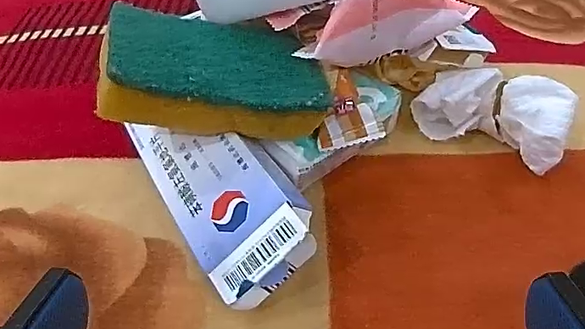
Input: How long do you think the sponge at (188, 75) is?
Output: 0.097 metres.
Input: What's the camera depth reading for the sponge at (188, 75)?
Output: 0.206 metres.
